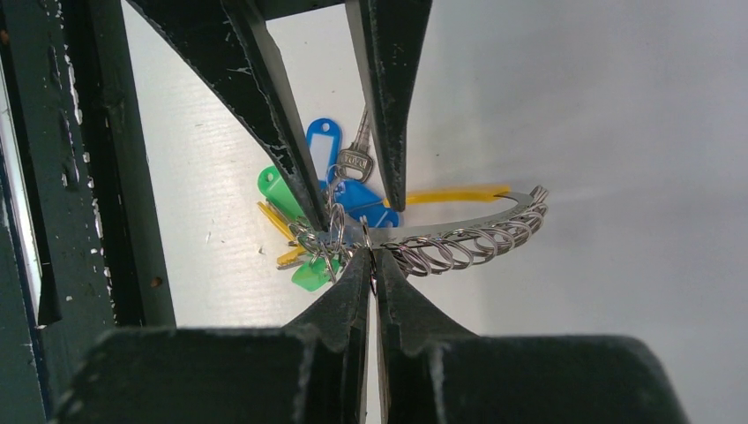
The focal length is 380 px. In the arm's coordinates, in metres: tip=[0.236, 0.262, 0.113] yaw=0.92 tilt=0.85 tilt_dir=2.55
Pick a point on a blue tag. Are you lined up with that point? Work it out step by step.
Blue tag: pixel (323, 132)
Spot straight below the gripper: (384, 230)
Offset right in the picture ≈ -0.042 m
Offset up in the picture ≈ 0.066 m
Picture right, in the arm's axes = (cos(yaw), sin(yaw)) = (cos(0.92), sin(0.92)) = (0.606, 0.796)
Picture up, in the arm's axes = (-sin(yaw), cos(yaw)) = (-0.796, 0.606)
Move = offset right * picture right + offset up * picture up = -0.042 * (0.606, 0.796) + 0.066 * (-0.796, 0.606) = (-0.078, 0.007) m
Target = tip + move = (0.236, 0.262) + (-0.078, 0.007) = (0.158, 0.269) m
Distance to move = sqrt((-0.078)^2 + 0.007^2) = 0.078 m
Lined up (within 0.02 m)? 0.078 >= 0.02, so no
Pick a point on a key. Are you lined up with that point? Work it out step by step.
Key: pixel (354, 159)
Spot straight below the gripper: (384, 230)
Offset right in the picture ≈ -0.021 m
Offset up in the picture ≈ 0.048 m
Picture right, in the arm's axes = (cos(yaw), sin(yaw)) = (cos(0.92), sin(0.92)) = (0.606, 0.796)
Picture up, in the arm's axes = (-sin(yaw), cos(yaw)) = (-0.796, 0.606)
Move = offset right * picture right + offset up * picture up = -0.021 * (0.606, 0.796) + 0.048 * (-0.796, 0.606) = (-0.051, 0.012) m
Target = tip + move = (0.236, 0.262) + (-0.051, 0.012) = (0.185, 0.274) m
Distance to move = sqrt((-0.051)^2 + 0.012^2) = 0.052 m
Lined up (within 0.02 m)? 0.052 >= 0.02, so no
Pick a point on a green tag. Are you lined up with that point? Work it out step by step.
Green tag: pixel (310, 277)
Spot straight below the gripper: (384, 230)
Offset right in the picture ≈ -0.051 m
Offset up in the picture ≈ -0.032 m
Picture right, in the arm's axes = (cos(yaw), sin(yaw)) = (cos(0.92), sin(0.92)) = (0.606, 0.796)
Picture up, in the arm's axes = (-sin(yaw), cos(yaw)) = (-0.796, 0.606)
Move = offset right * picture right + offset up * picture up = -0.051 * (0.606, 0.796) + (-0.032) * (-0.796, 0.606) = (-0.005, -0.060) m
Target = tip + move = (0.236, 0.262) + (-0.005, -0.060) = (0.231, 0.202) m
Distance to move = sqrt((-0.005)^2 + (-0.060)^2) = 0.060 m
Lined up (within 0.02 m)? 0.060 >= 0.02, so no
